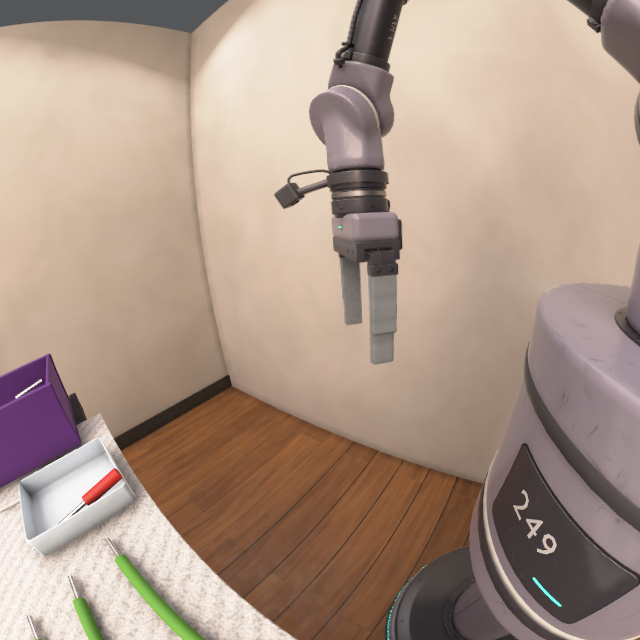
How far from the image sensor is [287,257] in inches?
45.86

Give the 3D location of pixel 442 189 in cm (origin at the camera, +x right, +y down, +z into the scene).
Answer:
(35.2, -37.5, 71.8)

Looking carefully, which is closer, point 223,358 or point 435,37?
point 435,37

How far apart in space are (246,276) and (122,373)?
2.751ft

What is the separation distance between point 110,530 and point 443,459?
3.771 feet

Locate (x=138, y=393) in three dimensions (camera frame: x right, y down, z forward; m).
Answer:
(-0.988, 0.400, 1.318)

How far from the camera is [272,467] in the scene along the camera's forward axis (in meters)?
1.173

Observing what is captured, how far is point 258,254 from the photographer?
1.265m

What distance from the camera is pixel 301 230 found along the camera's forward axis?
1.075 m

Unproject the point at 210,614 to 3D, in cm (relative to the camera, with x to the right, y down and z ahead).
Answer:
(-9.6, 25.9, 14.4)

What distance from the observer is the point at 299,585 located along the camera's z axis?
64.3 centimetres

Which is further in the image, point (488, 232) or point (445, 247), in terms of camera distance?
point (445, 247)

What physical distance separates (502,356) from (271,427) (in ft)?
3.803

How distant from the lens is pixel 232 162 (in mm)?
1175

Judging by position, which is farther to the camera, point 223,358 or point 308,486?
point 223,358

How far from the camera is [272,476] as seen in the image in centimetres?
112.1

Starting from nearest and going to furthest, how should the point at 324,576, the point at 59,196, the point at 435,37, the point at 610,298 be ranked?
the point at 610,298 → the point at 435,37 → the point at 324,576 → the point at 59,196

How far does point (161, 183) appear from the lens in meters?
1.244

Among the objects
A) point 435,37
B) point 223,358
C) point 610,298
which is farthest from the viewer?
point 223,358

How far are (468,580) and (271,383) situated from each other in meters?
1.315

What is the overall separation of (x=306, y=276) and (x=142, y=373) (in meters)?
1.034

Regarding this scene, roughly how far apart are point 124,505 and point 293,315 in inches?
41.34

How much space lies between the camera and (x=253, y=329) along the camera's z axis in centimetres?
147.5
